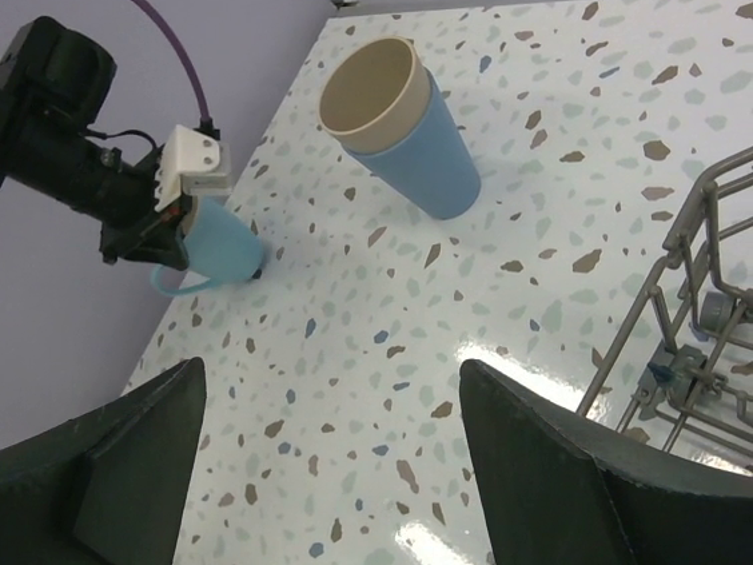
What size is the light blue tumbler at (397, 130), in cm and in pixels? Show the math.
Physical span ~ 16.6 cm
Opposite edges: (350, 58), (454, 217)
Span in the image = sqrt((454 - 350)**2 + (217 - 58)**2) = 190 px
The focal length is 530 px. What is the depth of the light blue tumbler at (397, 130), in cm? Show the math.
Depth = focal length * physical span / span in the image = 530 * 16.6 / 190 = 46.3 cm
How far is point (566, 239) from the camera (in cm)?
42.2
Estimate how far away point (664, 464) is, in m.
0.074
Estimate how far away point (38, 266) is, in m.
0.628
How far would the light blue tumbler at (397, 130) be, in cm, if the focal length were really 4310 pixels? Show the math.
Depth = focal length * physical span / span in the image = 4310 * 16.6 / 190 = 376.6 cm
